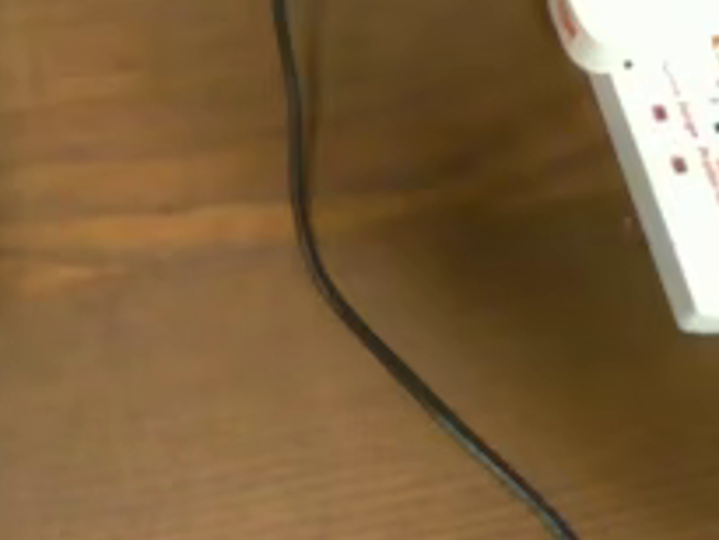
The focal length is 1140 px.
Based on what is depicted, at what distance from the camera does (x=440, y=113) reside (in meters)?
0.471

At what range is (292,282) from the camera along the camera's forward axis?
0.445 m

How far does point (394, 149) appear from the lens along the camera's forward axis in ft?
1.527

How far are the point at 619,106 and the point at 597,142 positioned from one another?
0.021m

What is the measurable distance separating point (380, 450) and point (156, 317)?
0.098 metres

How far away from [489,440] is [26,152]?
216mm

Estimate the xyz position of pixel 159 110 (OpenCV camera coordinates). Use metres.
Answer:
(-0.084, -0.067, 0.468)

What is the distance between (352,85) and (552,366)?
14.0 centimetres

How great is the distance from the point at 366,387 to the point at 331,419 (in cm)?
1.8

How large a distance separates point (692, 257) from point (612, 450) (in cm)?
7.6

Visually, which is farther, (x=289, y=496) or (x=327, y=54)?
(x=327, y=54)

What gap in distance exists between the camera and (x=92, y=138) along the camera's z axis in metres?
0.463

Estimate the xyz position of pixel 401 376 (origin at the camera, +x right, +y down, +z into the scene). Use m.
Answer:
(0.015, 0.038, 0.429)

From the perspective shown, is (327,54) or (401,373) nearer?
(401,373)

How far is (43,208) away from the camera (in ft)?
1.482

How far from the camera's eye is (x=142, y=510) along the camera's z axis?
41.4cm

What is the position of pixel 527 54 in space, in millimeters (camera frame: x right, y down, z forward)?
(71, -92, 482)

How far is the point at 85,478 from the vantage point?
0.417 meters

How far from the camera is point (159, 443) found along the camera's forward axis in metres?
0.422

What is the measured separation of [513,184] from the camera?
0.461 meters
